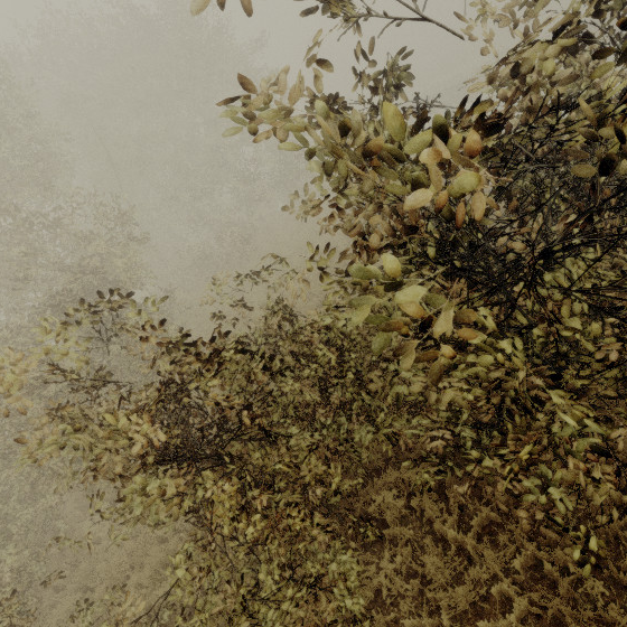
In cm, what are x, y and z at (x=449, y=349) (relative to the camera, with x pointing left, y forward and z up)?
(-60, 163, -16)

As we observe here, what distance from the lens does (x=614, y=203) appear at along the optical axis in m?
3.95

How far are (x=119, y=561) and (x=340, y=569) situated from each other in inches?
257

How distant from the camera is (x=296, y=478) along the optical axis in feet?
17.6

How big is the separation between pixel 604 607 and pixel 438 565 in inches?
77.0

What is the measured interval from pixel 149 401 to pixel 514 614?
216 inches

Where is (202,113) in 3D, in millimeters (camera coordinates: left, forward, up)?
(7155, 22116, 12866)

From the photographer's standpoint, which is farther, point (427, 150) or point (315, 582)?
point (315, 582)

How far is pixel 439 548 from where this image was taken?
228 inches

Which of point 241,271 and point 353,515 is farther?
point 241,271

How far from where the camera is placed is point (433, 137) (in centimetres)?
131

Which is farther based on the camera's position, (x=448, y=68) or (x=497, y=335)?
(x=448, y=68)

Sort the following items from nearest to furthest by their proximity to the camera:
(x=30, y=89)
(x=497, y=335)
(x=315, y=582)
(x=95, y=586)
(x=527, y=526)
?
(x=497, y=335), (x=315, y=582), (x=527, y=526), (x=95, y=586), (x=30, y=89)

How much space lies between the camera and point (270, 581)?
3.11 meters

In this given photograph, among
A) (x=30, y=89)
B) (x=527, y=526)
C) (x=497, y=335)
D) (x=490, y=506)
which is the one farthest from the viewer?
(x=30, y=89)

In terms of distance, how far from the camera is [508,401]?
4306 mm

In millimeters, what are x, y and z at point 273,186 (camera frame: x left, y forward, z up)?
(2791, 24500, 8933)

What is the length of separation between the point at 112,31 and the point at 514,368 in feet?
76.4

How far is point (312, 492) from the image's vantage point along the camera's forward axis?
6.12 meters

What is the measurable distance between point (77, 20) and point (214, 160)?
32.1ft

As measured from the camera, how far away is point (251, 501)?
4927 millimetres

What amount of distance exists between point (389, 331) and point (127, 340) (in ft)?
34.2
